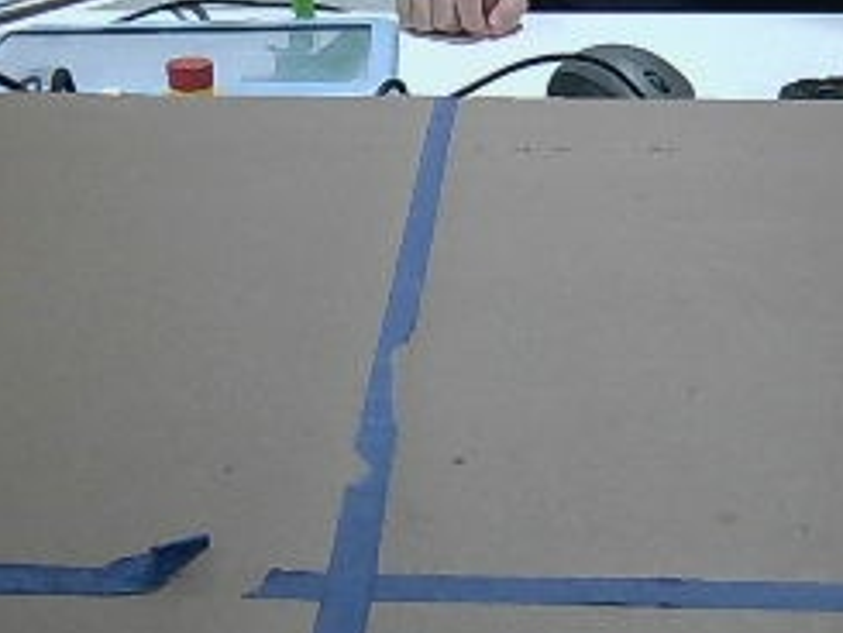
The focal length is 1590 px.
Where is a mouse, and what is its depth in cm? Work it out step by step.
Location: (607, 73)
Edge pixels: (555, 72), (683, 72)
Apparent span = 683 − 555 = 128 px
Physical span ≈ 8.3 cm
Depth = focal length × physical span ÷ apparent span = 1590 × 8.3 ÷ 128 = 103.1 cm
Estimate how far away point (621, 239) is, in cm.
52.7
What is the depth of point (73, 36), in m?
1.110
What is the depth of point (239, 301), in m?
0.478
